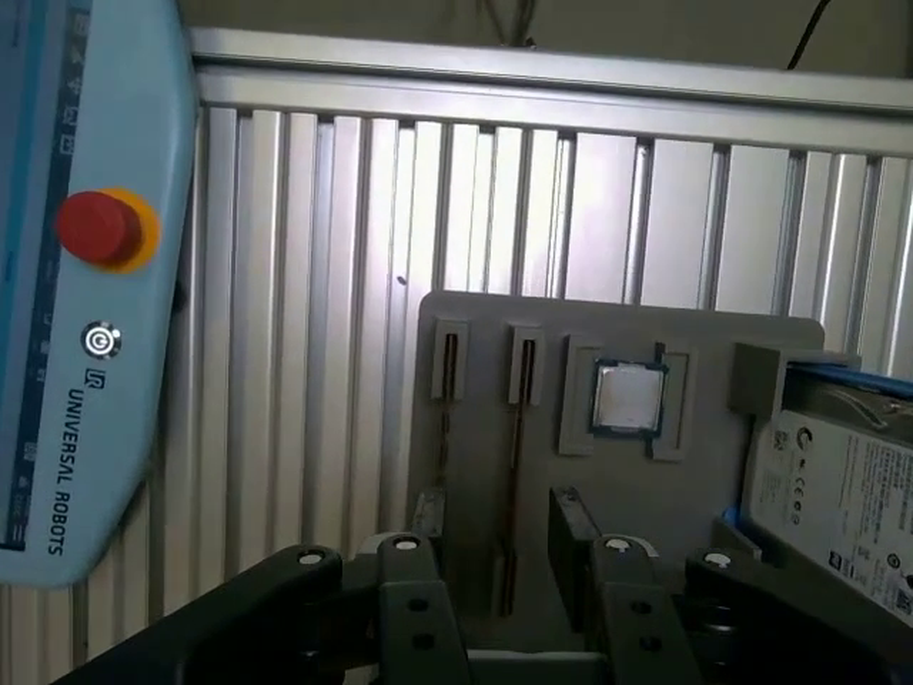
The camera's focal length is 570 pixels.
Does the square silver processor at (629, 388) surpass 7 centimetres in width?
no
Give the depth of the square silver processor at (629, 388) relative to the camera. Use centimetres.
27.3 centimetres
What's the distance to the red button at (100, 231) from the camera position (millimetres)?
228 millimetres
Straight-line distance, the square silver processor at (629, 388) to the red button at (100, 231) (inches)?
9.6 inches
